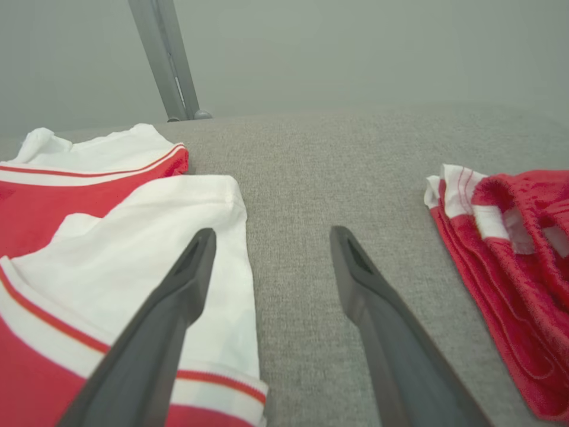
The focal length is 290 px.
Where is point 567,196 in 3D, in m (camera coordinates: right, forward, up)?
(0.146, 0.156, 0.009)

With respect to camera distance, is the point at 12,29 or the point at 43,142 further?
the point at 12,29

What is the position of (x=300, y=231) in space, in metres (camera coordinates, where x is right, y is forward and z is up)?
(0.010, 0.180, -0.011)

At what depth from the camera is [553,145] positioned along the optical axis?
10.04 inches

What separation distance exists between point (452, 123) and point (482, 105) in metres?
0.077

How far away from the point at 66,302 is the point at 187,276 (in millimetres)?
90

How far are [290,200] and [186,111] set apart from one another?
52.1 centimetres

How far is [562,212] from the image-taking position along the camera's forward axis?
0.143 meters

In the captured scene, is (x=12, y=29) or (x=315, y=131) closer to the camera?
(x=315, y=131)

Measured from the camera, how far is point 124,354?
6.0 centimetres

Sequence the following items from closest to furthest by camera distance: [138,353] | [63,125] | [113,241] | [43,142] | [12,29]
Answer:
1. [138,353]
2. [113,241]
3. [43,142]
4. [12,29]
5. [63,125]

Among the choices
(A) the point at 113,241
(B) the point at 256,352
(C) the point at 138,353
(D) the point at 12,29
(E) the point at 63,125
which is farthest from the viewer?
(E) the point at 63,125

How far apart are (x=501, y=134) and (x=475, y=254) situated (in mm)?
172

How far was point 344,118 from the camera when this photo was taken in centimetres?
30.4

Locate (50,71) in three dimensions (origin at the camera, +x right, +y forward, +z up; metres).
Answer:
(-0.461, 0.530, 0.281)

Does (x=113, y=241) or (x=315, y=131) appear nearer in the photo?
(x=113, y=241)

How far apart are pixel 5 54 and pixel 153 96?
285 mm

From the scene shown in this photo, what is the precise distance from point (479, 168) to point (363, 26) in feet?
1.361

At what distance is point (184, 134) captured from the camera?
0.290 meters

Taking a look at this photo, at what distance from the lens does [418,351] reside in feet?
0.216

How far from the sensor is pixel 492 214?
160mm

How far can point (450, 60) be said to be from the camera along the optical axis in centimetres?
55.7

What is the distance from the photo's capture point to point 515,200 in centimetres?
15.3
